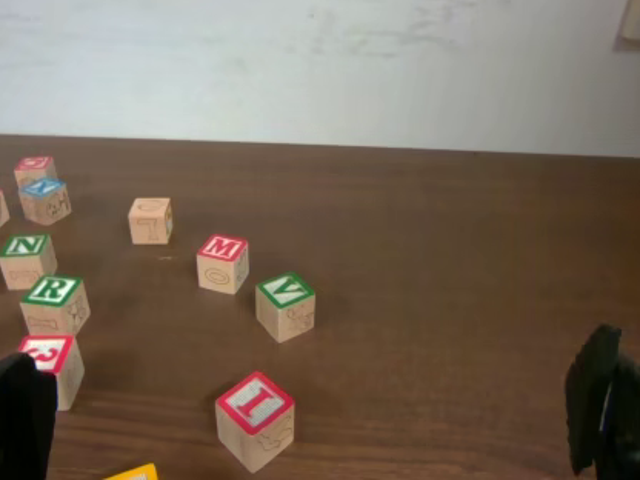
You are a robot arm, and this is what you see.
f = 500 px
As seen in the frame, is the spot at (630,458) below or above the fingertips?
below
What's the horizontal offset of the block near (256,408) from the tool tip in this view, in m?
left: 0.015 meters
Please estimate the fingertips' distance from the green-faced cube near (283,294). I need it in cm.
24.0 centimeters
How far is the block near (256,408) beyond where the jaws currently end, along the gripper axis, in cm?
11.6 centimeters
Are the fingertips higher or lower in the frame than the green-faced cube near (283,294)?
lower
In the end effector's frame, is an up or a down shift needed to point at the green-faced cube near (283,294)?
down
